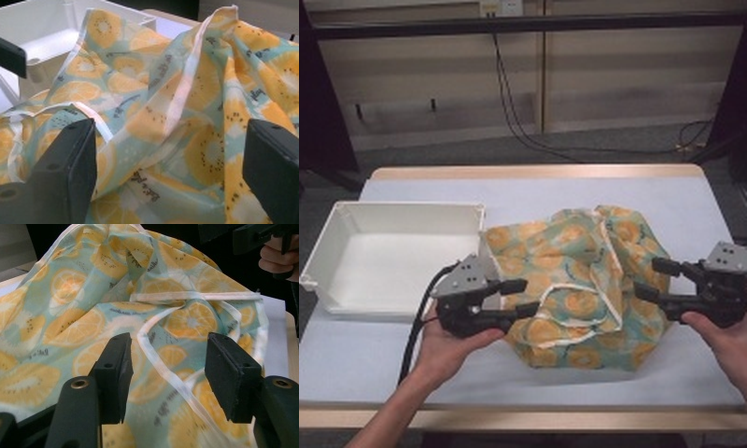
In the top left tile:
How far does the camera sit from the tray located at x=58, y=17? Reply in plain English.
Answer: The tray located at x=58, y=17 is at a depth of 23.6 inches.
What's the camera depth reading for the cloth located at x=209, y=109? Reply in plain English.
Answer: From the lens, the cloth located at x=209, y=109 is about 6.8 inches away.
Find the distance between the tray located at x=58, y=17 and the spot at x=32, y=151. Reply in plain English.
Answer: The distance separating the tray located at x=58, y=17 and the spot at x=32, y=151 is roughly 18.7 inches.
